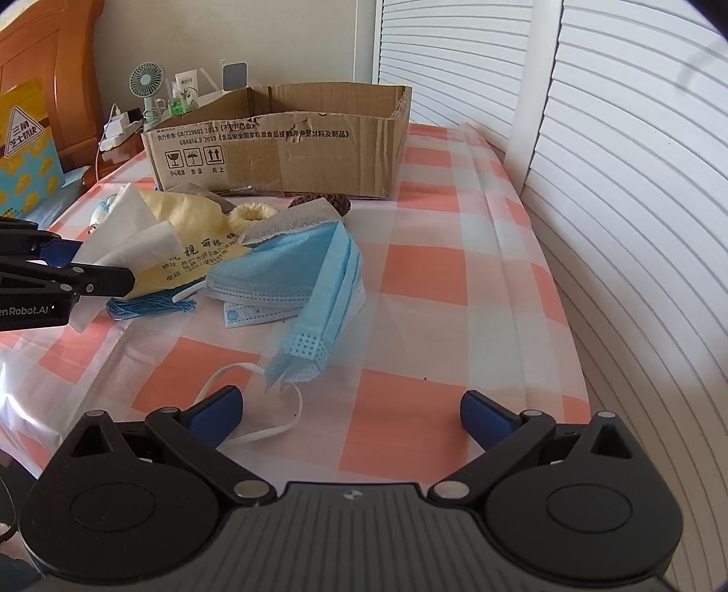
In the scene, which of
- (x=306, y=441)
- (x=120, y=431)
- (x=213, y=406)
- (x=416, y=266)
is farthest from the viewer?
(x=416, y=266)

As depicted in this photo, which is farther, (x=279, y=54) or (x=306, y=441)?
(x=279, y=54)

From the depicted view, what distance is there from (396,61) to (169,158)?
0.750 metres

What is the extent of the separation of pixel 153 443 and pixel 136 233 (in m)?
0.171

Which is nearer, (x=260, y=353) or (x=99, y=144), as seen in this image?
(x=260, y=353)

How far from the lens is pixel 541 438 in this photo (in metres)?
0.072

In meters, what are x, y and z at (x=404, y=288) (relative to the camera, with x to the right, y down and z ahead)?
(0.031, -0.015, 0.212)

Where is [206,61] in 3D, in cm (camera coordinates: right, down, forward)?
(-45.7, -77.2, 75.4)

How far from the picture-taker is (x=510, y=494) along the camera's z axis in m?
0.052

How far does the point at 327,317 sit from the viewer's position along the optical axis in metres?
0.140

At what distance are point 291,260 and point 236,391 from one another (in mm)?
80

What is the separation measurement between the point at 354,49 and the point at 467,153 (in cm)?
78.5

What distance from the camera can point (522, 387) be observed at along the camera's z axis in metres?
0.162

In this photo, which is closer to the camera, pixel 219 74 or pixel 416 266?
pixel 416 266

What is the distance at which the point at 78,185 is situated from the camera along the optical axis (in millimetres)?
573

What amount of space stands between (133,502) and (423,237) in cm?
24.5

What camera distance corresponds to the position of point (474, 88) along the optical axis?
18.56 inches

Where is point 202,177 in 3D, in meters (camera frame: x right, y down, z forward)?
(-0.151, -0.133, 0.291)

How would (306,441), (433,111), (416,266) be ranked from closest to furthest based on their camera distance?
(306,441)
(416,266)
(433,111)

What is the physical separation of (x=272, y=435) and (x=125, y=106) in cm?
118.2

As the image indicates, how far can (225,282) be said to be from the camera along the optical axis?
193 mm

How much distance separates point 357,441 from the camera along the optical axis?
0.465 ft

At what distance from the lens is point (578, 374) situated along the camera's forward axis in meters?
0.169
